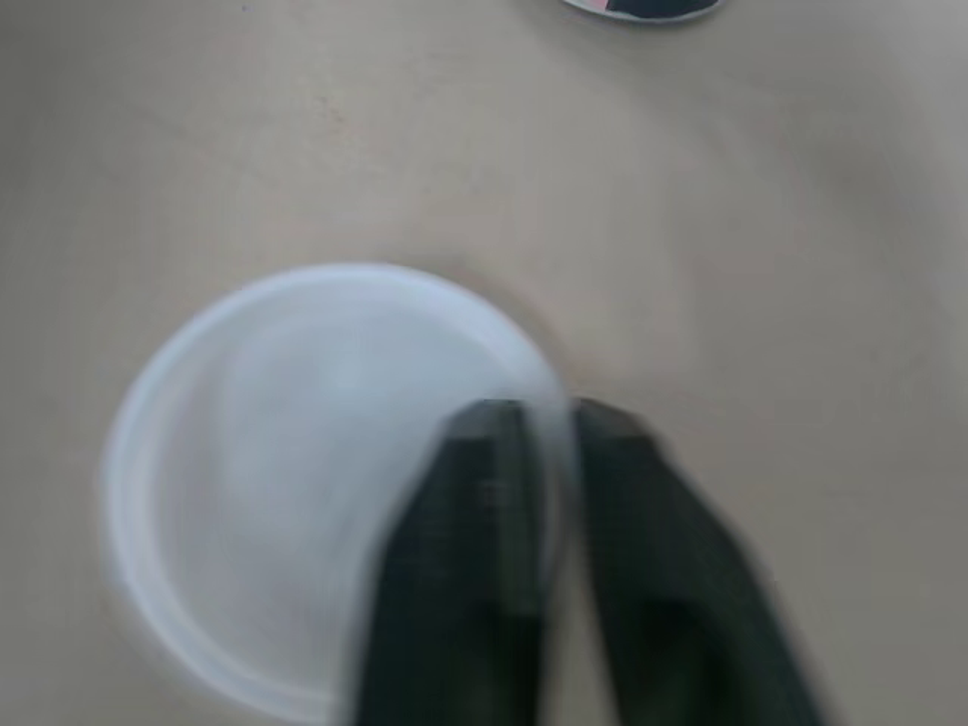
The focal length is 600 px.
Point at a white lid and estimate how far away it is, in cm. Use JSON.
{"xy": [274, 437], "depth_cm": 9.5}
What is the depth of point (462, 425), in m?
0.08
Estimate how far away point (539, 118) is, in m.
0.13
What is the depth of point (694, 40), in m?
0.14
